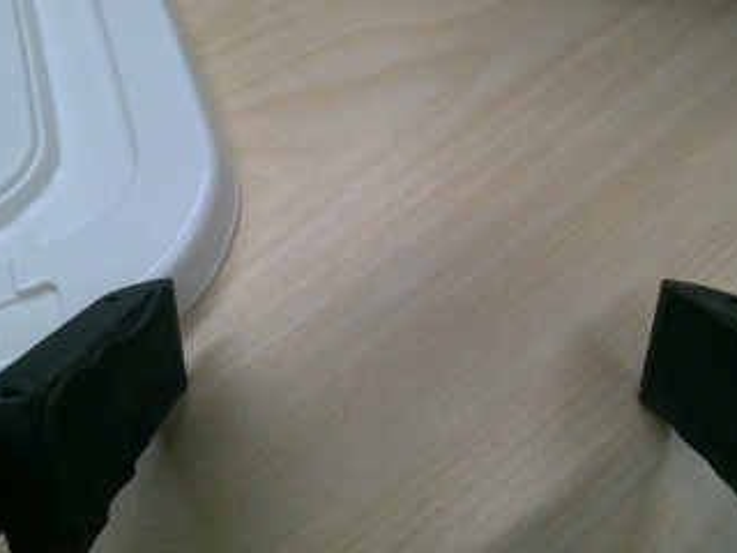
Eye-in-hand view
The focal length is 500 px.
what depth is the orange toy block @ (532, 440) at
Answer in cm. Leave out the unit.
Can't see any orange toy block.
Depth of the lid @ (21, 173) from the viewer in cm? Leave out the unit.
11.1
